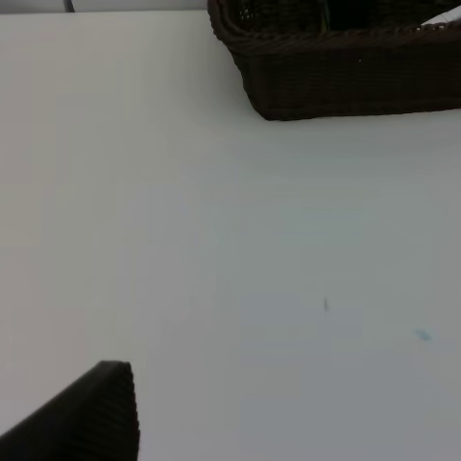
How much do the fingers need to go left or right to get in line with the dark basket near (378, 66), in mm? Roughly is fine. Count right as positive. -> 58
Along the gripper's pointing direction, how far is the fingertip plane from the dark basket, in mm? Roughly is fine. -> 397
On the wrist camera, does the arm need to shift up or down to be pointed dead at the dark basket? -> up
